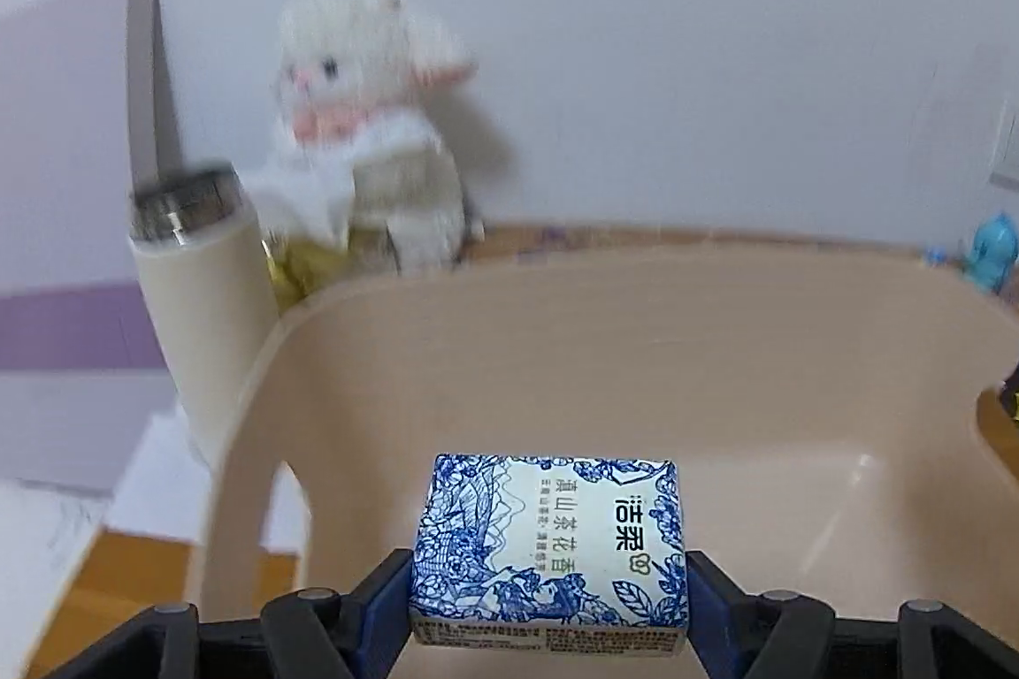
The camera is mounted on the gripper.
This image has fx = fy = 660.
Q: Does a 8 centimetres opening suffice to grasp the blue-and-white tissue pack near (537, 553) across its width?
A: Yes.
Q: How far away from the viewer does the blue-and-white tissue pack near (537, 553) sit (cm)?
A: 14.6
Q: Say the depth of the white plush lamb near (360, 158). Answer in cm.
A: 40.4
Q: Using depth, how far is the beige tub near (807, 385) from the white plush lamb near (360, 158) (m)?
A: 0.312
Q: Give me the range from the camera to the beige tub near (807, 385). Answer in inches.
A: 11.2
